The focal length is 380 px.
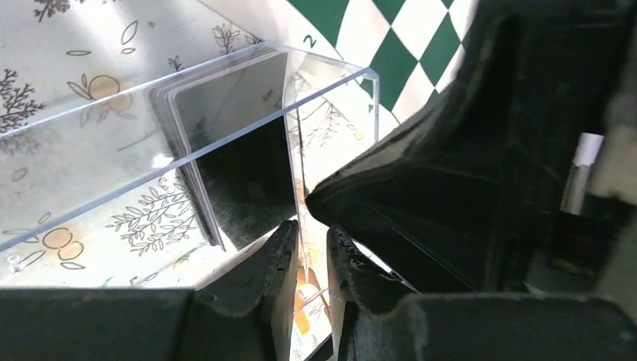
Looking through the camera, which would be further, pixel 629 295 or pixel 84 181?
pixel 84 181

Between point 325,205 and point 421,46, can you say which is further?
point 421,46

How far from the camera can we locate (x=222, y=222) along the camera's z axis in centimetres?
19.0

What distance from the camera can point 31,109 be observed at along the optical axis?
0.401 feet

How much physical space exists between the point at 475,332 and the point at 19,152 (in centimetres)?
14.8

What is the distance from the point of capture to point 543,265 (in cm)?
7.5

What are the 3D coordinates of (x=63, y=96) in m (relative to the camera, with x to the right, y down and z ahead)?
(-0.087, -0.029, 0.127)

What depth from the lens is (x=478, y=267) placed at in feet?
0.331

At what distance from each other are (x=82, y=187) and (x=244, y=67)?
7.9 centimetres

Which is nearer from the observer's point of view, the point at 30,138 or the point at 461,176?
the point at 461,176

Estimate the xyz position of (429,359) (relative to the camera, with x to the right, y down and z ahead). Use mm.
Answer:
(9, 15, 32)

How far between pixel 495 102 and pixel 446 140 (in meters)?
0.013

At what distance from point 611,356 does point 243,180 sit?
166mm

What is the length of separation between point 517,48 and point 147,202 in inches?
6.05

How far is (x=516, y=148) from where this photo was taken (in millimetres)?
62

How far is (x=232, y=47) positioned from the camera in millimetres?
159

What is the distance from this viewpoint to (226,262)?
0.689ft

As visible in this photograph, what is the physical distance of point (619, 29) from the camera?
44mm

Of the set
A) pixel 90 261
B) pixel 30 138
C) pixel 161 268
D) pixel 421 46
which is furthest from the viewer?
pixel 421 46

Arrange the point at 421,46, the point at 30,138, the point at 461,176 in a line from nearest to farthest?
the point at 461,176 → the point at 30,138 → the point at 421,46

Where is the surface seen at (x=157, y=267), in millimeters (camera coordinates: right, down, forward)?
(-78, 42, 181)

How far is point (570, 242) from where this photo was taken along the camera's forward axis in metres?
0.073

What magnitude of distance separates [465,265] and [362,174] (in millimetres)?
39
